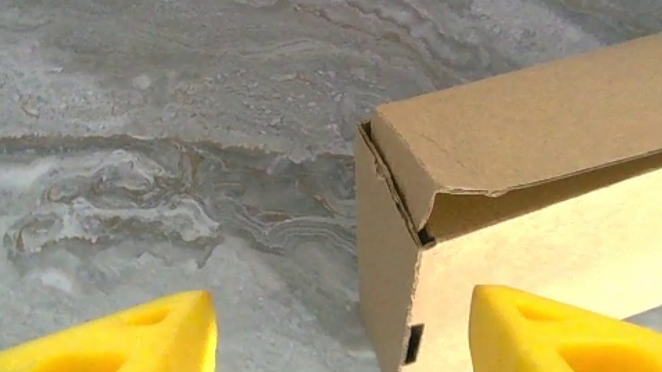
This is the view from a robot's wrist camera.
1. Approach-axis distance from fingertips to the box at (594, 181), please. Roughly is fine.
4 centimeters.
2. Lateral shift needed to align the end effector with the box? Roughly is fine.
6 centimeters right, more or less.
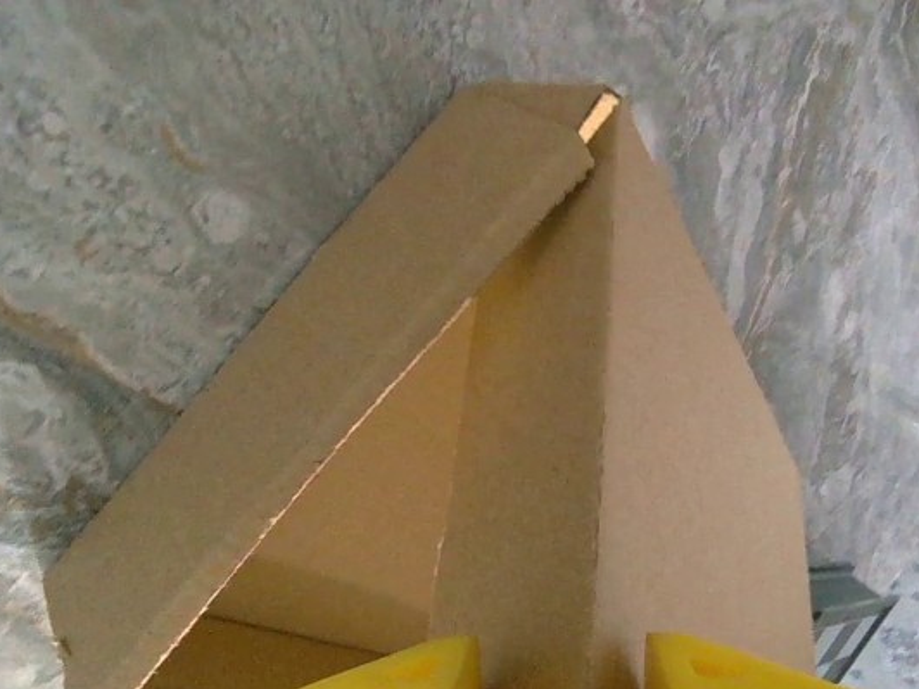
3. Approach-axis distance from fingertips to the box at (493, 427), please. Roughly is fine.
3 centimeters.
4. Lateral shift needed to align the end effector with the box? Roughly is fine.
1 centimeter left, more or less.
